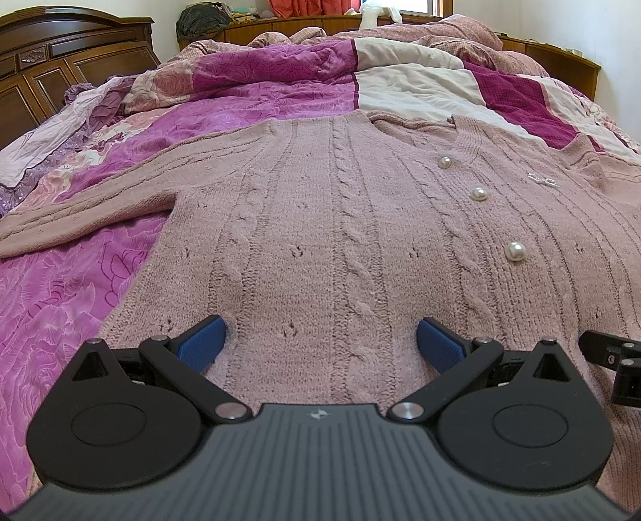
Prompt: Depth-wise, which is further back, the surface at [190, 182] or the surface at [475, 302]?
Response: surface at [190, 182]

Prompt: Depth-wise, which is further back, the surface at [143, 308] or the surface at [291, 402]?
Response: surface at [143, 308]

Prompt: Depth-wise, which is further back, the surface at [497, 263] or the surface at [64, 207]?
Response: surface at [64, 207]

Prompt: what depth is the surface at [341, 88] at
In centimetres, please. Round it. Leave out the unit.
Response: 55

